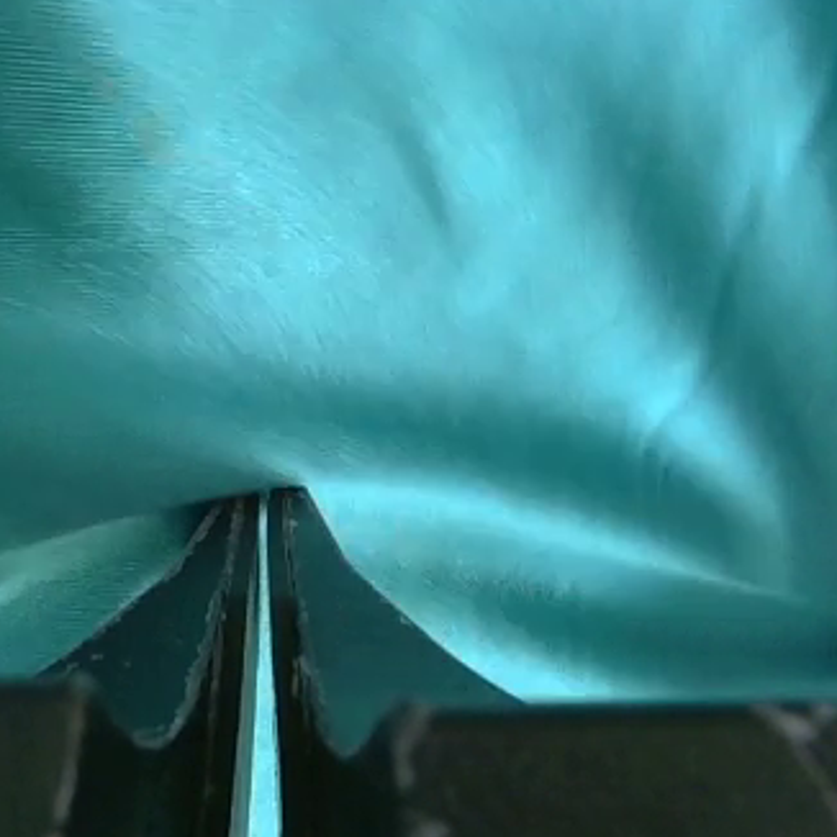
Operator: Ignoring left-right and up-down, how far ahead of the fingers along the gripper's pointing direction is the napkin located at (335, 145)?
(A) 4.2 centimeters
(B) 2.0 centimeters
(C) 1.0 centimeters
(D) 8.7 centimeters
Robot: B
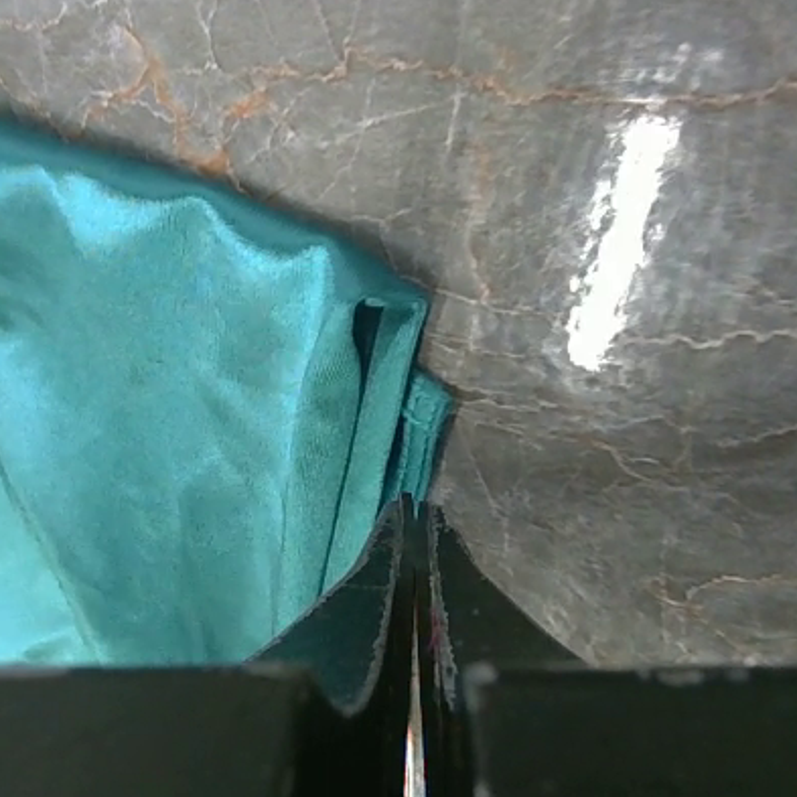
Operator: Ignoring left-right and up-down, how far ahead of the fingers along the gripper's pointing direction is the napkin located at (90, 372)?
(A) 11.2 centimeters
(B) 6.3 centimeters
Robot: B
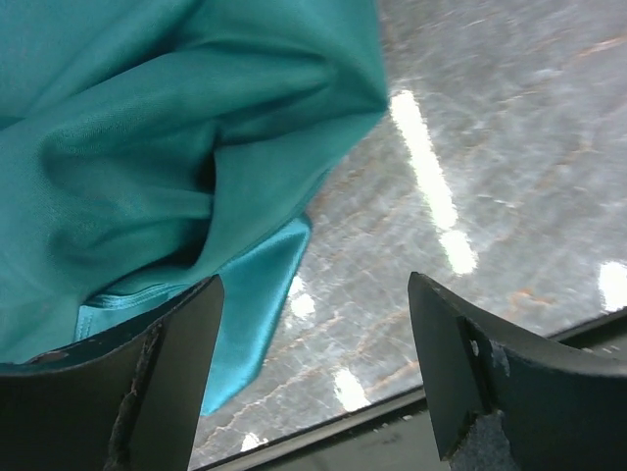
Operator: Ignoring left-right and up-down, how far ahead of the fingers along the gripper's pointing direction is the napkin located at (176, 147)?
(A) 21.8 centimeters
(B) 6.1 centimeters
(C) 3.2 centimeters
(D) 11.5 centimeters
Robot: B
